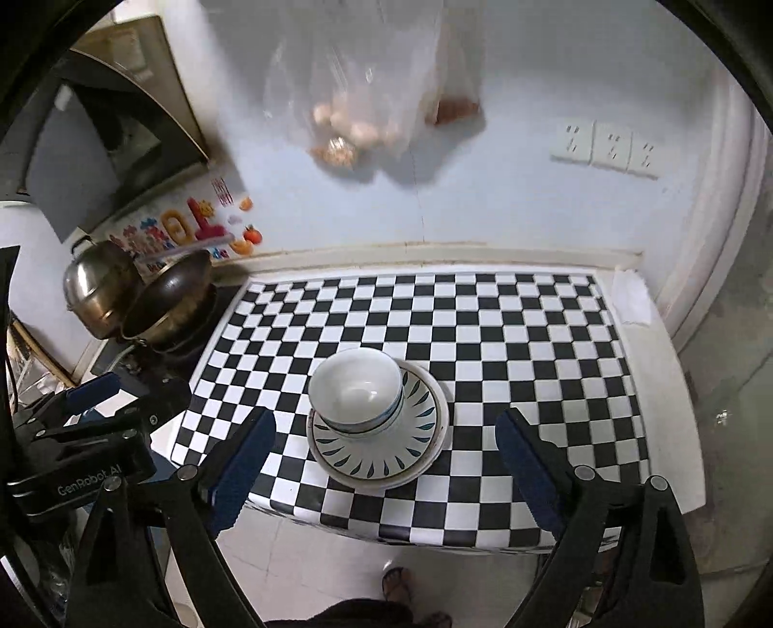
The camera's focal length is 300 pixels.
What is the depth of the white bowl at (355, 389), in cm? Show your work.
True size ≈ 10.2 cm
Edge pixels: (309, 398), (401, 385)
Size in the image = sqrt((401 - 309)^2 + (398 - 385)^2) = 93 px
Depth = focal length * true size / size in the image = 300 * 10.2 / 93 = 32.9 cm
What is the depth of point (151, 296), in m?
0.658
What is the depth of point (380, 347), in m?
0.530
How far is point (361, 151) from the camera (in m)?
0.537
